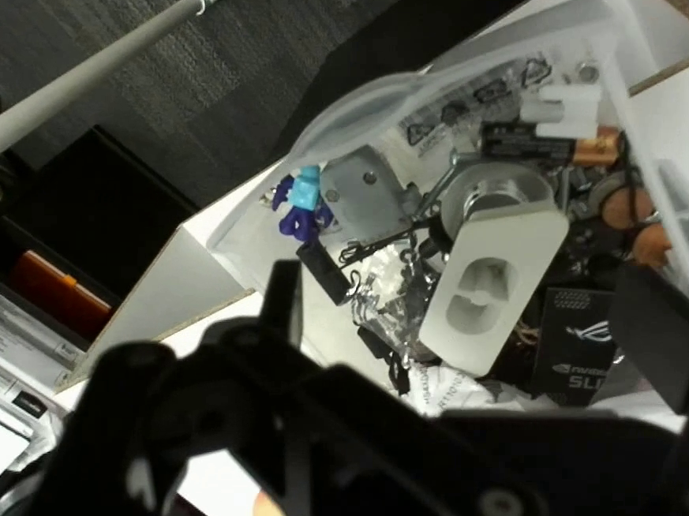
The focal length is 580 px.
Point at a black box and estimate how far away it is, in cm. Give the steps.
Position in the image: (577, 348)
Opposite edges: (539, 340), (614, 353)
Span in pixels = sqrt((614 - 539)^2 + (353 - 340)^2) = 76 px
Actual span: about 3.1 cm
Depth = focal length * actual span / span in pixels = 580 * 3.1 / 76 = 23.7 cm
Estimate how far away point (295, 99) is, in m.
1.20
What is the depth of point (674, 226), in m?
0.18
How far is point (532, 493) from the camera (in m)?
0.07
